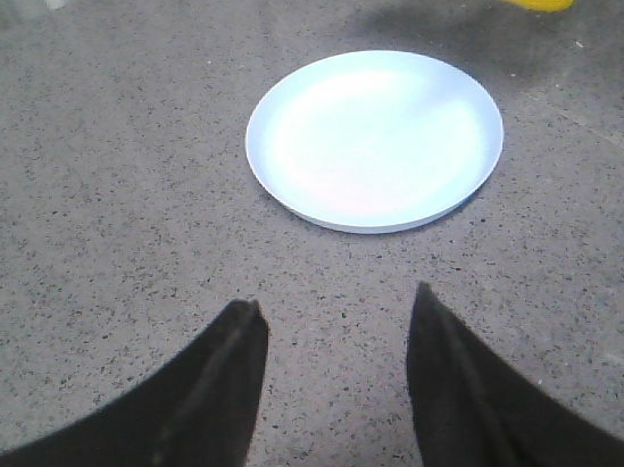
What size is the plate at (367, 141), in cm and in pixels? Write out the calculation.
Actual size ~ 18.1 cm
Edge pixels: (246, 142), (501, 142)
Apparent size = 501 - 246 = 255 px
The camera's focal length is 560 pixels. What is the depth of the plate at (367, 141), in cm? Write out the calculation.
Distance = focal length * actual size / apparent size = 560 * 18.1 / 255 = 39.7 cm
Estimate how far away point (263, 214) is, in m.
0.384
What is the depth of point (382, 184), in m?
0.387
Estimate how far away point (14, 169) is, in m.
0.437
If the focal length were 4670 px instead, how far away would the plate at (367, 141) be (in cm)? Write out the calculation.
Distance = focal length * actual size / apparent size = 4670 * 18.1 / 255 = 331.5 cm
